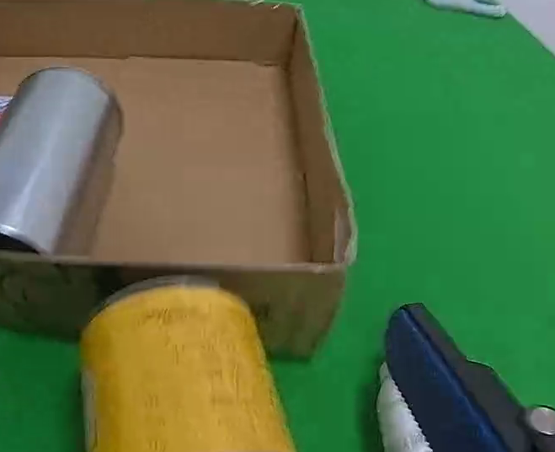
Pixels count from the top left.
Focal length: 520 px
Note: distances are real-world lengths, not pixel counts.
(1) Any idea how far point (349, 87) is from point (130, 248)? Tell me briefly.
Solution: That's roughly 26.6 centimetres.
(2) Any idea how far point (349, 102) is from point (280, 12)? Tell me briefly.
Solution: That's roughly 9.7 centimetres.
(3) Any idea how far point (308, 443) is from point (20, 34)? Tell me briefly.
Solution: That's roughly 42.3 centimetres.
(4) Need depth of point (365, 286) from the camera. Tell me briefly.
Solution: Looks like 29.9 centimetres.
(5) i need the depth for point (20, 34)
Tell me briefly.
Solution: It's about 41.8 centimetres away.
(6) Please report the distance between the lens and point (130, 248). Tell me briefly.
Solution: The depth is 29.0 centimetres.
